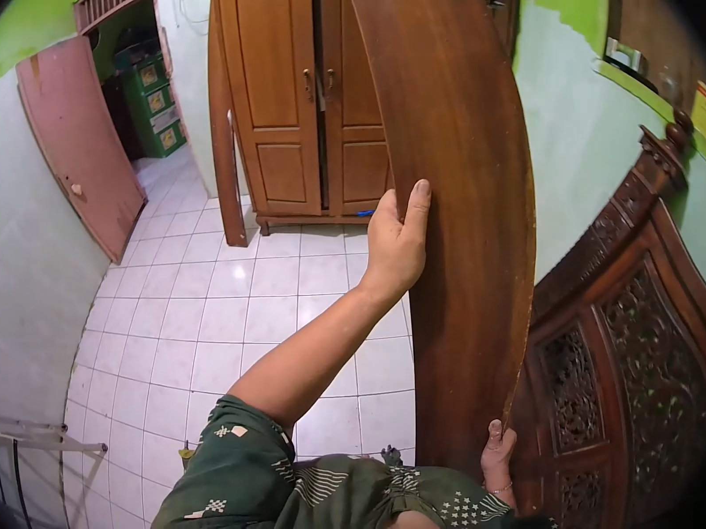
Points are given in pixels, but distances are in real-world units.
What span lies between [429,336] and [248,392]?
217 millimetres

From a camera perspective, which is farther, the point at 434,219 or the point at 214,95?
the point at 214,95

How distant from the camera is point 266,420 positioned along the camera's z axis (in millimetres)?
239

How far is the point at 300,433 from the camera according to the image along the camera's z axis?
1.046 m

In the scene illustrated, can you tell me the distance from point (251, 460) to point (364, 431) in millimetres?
1071

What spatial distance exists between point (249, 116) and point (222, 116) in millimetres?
235

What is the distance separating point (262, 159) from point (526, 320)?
1380 mm

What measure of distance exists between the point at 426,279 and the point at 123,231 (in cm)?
235.1

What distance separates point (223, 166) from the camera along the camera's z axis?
138.2 centimetres

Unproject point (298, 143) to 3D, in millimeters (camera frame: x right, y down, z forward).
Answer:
(-261, -593, 1223)

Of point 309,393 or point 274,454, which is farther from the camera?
point 309,393

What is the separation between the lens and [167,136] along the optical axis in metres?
2.420

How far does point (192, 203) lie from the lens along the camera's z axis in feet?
6.389

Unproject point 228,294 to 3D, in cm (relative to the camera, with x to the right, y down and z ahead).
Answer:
(-73.0, 17.7, 147.1)

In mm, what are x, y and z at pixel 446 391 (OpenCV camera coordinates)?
(129, 173, 325)

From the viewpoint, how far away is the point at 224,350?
1.278 metres

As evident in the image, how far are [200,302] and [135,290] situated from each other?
543 mm

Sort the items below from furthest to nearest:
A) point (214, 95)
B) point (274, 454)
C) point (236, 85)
point (214, 95) > point (236, 85) > point (274, 454)

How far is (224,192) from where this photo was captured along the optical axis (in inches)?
57.09

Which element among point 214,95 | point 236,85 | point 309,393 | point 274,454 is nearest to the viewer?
point 274,454

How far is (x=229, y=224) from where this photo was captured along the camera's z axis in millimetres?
1576

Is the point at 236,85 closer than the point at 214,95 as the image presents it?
Yes

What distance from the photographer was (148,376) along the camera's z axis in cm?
105.9
